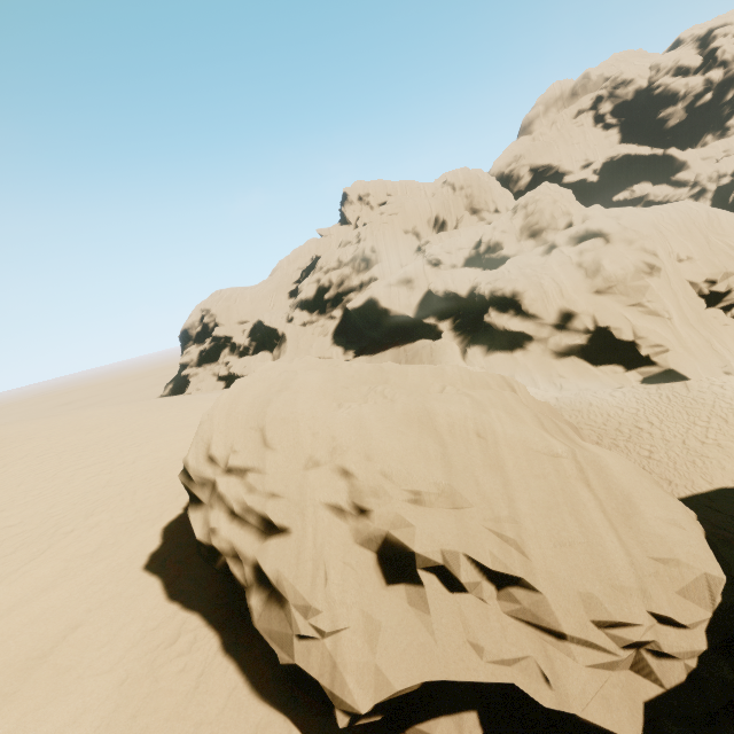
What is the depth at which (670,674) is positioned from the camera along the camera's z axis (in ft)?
14.8

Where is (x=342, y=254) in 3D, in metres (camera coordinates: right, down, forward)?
(-3.12, -14.29, 46.44)

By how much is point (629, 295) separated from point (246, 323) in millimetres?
50020

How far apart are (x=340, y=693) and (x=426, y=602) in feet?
4.99

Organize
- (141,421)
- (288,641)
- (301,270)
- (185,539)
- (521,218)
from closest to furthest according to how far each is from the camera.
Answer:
(288,641) < (185,539) < (141,421) < (521,218) < (301,270)

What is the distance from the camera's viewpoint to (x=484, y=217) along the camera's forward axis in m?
50.0

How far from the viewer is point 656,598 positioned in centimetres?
457

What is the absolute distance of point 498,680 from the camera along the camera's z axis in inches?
173

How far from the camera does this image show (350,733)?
512 cm

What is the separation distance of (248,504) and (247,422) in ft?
4.51

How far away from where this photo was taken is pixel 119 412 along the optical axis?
22.7 m

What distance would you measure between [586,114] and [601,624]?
8527cm

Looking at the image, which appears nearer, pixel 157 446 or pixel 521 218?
pixel 157 446

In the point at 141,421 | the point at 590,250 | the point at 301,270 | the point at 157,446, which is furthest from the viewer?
the point at 301,270

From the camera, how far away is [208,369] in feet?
197

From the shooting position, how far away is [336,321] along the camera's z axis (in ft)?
153

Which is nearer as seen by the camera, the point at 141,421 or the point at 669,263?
the point at 141,421

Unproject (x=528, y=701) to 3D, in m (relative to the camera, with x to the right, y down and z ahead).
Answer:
(2.03, 4.21, 4.62)

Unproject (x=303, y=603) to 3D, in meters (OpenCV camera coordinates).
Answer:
(-0.89, 3.30, 5.12)

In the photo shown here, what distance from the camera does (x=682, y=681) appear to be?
4531 mm

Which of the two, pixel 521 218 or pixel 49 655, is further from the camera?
pixel 521 218

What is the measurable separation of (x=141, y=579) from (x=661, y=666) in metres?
9.00

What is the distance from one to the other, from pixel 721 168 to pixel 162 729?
260 feet
